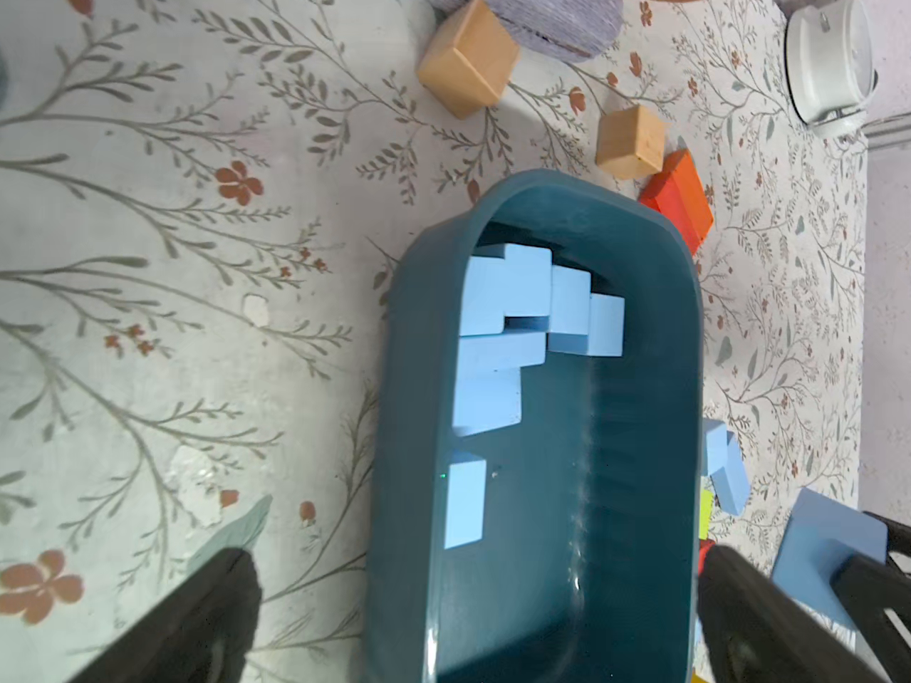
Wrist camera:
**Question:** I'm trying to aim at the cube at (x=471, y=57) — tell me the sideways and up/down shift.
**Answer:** Move 0.007 meters left and 0.083 meters up to align with the cube at (x=471, y=57).

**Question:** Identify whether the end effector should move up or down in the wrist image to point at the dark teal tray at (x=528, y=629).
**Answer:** Nudge it down.

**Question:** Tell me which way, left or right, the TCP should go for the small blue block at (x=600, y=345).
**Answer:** The small blue block at (x=600, y=345)? right.

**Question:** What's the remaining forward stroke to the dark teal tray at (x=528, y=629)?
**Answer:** Approx. 0.084 meters.

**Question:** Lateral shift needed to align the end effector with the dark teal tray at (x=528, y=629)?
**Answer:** 0.021 meters right to line up with the dark teal tray at (x=528, y=629).

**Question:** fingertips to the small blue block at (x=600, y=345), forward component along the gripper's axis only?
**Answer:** That'd be 0.144 meters.

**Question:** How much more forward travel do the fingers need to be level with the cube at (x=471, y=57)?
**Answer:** Around 0.159 meters to go.

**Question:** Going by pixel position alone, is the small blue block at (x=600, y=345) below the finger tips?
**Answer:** No.

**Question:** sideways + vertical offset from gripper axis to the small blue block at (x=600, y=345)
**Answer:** To line the gripper up with the small blue block at (x=600, y=345) in its own frame, it should move 0.056 meters right and 0.039 meters down.

